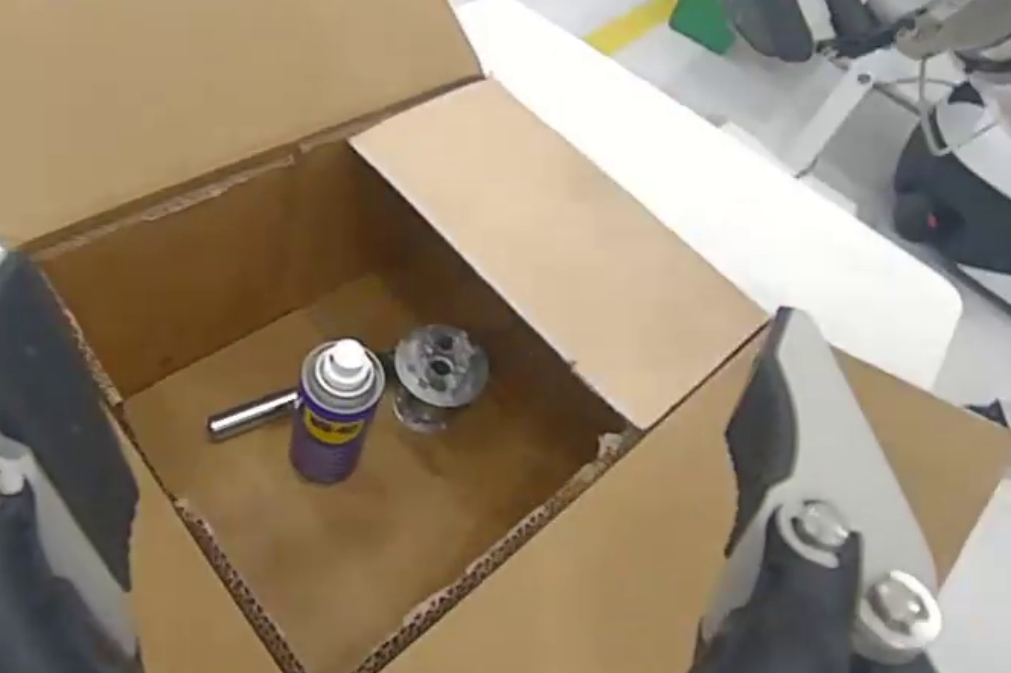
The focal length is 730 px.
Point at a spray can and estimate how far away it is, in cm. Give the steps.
Location: (338, 414)
Edge pixels: (294, 403), (373, 419)
Span in the image = sqrt((373 - 294)^2 + (419 - 403)^2) = 81 px
Physical span ≈ 4.2 cm
Distance = focal length * physical span / span in the image = 730 * 4.2 / 81 = 37.9 cm
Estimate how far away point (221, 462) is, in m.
0.449
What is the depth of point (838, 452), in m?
0.092
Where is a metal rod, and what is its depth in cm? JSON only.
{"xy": [250, 414], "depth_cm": 46.0}
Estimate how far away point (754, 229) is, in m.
0.687
